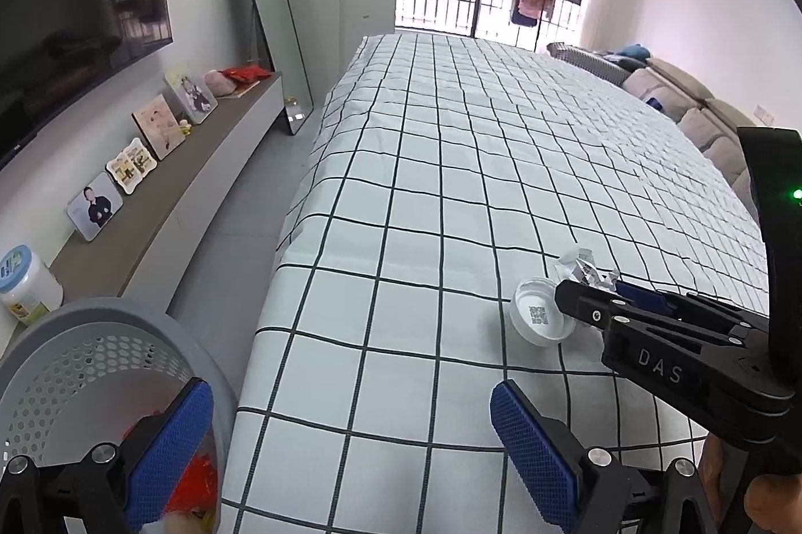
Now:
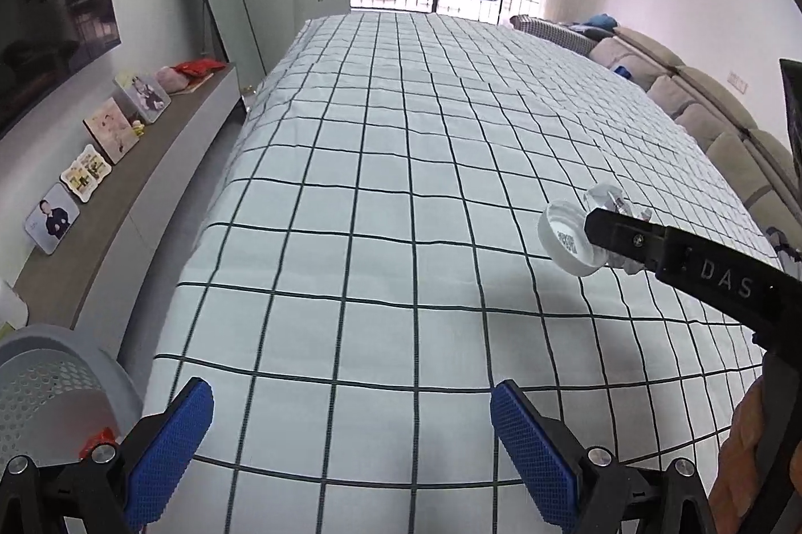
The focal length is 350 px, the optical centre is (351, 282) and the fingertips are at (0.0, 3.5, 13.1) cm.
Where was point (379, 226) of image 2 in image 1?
[464, 231]
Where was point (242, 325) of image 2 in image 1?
[351, 306]
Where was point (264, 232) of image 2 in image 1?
[363, 226]
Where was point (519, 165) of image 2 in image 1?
[573, 189]
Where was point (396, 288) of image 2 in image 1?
[483, 284]
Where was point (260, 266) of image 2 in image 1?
[363, 255]
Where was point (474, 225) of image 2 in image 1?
[542, 238]
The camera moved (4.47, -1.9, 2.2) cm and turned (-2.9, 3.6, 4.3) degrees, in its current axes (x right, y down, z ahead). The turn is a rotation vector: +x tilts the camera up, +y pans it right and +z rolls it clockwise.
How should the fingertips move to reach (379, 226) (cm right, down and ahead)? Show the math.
Match in image 1: (464, 231)
Lens distortion: too large to triangulate
Depth by eye ≈ 22.0 cm
Right of the camera = (x − centre x) × depth ÷ focal length = (379 − 351) × 22.0 ÷ 350 = 1.8 cm
Down from the camera = (y − centre y) × depth ÷ focal length = (226 − 282) × 22.0 ÷ 350 = -3.5 cm
From the fingertips = (right, down, depth) − fingertips = (1.8, -3.5, 22.0) − (0.0, 3.5, 13.1) = (1.8, -7.0, 8.9) cm
Would closing now pinch that exact spot? no
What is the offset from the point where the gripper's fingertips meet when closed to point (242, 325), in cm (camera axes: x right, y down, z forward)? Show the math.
Match in image 1: (351, 306)
Lens distortion: small
Without the rotation = (351, 306) rotated by (2.9, -3.6, -4.3) degrees = (330, 289)
Disparity in x = 330 − 242 = 88 px
Pixels from centre = 330 − 351 = -21 px
Depth = (focal length × move right − pixels from centre × move ahead) ÷ disparity = (350 × 4.47 − (-21) × 2.2) ÷ 88 = (1564.5 − (-46.2)) ÷ 88 = 1610.7 ÷ 88 = 18.3 cm
Right of the camera ≈ -5.9 cm
Down from the camera ≈ 2.4 cm
From the fingertips = (right, down, depth) − fingertips = (-5.9, 2.4, 18.3) − (0.0, 3.5, 13.1) = (-5.9, -1.1, 5.2) cm
Would closing now pinch that exact spot? no
